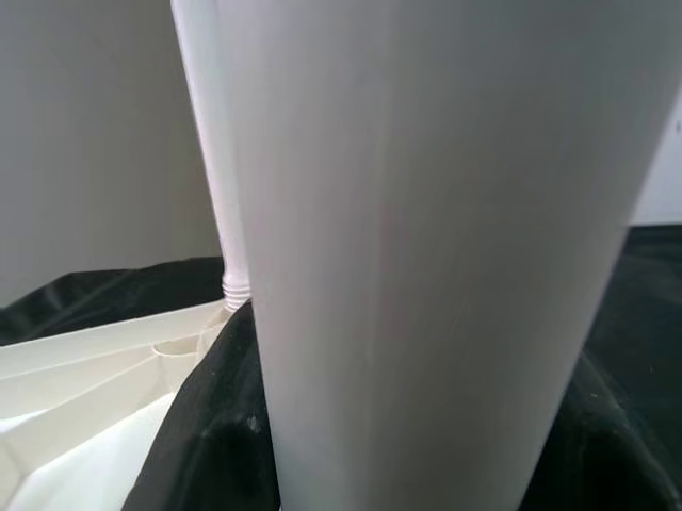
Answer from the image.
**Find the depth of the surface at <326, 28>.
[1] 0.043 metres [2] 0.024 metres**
[1] 0.043 metres

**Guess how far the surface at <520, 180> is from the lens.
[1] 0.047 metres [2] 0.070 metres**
[1] 0.047 metres

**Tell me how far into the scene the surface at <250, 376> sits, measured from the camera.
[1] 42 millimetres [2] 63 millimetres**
[2] 63 millimetres

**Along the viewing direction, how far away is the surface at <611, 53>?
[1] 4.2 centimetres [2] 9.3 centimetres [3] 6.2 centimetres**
[1] 4.2 centimetres

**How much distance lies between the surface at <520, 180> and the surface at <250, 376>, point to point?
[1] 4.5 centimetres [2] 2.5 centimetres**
[1] 4.5 centimetres

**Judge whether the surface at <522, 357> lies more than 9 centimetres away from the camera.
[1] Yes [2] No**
[2] No

